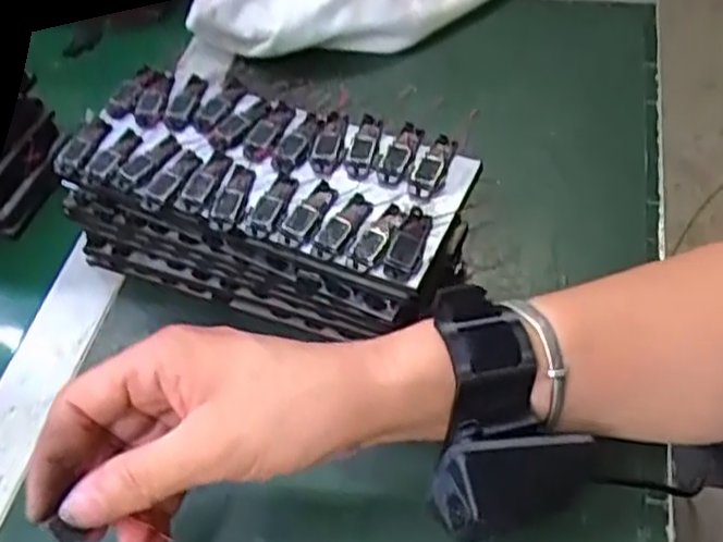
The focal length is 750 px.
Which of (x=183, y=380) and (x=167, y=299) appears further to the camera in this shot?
(x=167, y=299)

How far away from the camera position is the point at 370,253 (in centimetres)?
32.8

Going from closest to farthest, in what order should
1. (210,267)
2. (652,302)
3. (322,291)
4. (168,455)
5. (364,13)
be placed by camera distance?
(168,455) → (652,302) → (322,291) → (210,267) → (364,13)

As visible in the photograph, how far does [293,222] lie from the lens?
13.56 inches

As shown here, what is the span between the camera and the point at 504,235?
0.42 metres

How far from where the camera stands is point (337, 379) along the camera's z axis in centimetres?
27.7

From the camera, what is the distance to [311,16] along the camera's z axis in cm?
54.8

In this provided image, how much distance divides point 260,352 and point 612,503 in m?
0.17

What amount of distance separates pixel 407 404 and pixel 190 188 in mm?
156

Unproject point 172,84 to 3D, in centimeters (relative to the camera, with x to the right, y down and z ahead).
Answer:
(-10.4, -10.3, 41.3)

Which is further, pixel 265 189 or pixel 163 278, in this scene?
pixel 163 278

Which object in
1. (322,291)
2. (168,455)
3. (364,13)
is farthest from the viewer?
(364,13)

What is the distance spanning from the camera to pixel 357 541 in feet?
1.10

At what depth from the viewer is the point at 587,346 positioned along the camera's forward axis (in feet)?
1.08

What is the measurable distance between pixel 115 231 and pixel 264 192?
10.1 cm

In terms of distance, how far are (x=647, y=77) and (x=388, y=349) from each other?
33.6 centimetres

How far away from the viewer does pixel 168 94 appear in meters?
0.41

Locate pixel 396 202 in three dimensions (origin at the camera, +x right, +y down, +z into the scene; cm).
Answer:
(1.7, -3.2, 35.1)

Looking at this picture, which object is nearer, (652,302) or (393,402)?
(393,402)

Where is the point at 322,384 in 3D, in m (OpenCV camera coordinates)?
(-0.014, 0.042, 0.276)

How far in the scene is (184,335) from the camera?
289 mm

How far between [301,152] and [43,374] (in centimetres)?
18.2

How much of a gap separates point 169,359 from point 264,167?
0.12m
